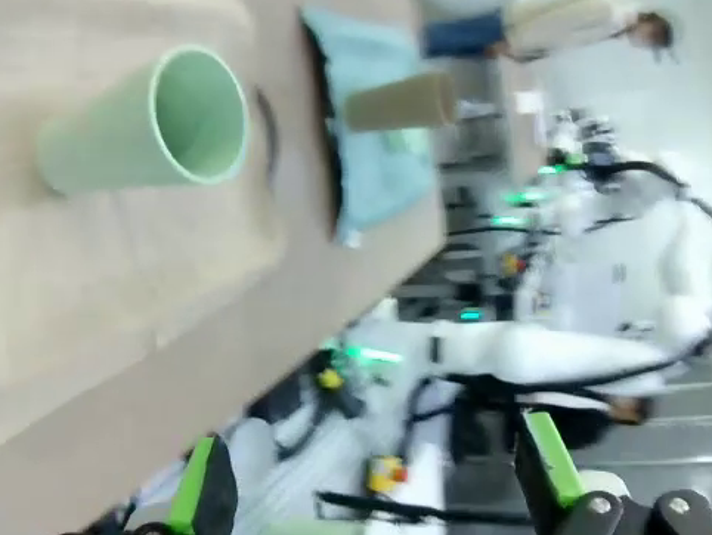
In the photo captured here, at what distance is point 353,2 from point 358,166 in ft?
0.956

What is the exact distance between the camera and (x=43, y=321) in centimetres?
35.6

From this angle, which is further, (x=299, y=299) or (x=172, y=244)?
(x=299, y=299)

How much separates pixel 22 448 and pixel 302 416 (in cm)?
65.7

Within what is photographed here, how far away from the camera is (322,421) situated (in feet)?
3.371

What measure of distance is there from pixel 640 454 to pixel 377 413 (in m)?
3.425

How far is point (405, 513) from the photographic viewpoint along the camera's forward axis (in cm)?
79.1

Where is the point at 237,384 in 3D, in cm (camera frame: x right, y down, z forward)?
(-13.3, 13.3, 58.5)

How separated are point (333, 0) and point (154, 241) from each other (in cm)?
53.4

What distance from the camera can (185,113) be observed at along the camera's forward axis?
35.3cm

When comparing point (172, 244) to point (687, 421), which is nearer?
point (172, 244)

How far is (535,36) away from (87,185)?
2.553 meters

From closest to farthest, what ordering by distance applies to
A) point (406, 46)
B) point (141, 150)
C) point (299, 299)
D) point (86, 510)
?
1. point (141, 150)
2. point (86, 510)
3. point (299, 299)
4. point (406, 46)

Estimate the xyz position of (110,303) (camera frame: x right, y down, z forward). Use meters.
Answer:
(-0.203, 0.031, 0.413)

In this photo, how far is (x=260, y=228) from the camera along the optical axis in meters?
0.591

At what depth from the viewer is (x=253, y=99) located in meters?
0.577

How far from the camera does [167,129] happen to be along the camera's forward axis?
1.189ft

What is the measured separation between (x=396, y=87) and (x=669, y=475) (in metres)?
3.951

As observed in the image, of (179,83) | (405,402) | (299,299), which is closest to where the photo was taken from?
(179,83)

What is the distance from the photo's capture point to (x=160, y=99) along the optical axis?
0.348m

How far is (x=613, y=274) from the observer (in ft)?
9.136

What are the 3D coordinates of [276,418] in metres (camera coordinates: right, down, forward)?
(-0.130, 0.254, 0.867)

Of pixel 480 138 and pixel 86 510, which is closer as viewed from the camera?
pixel 86 510
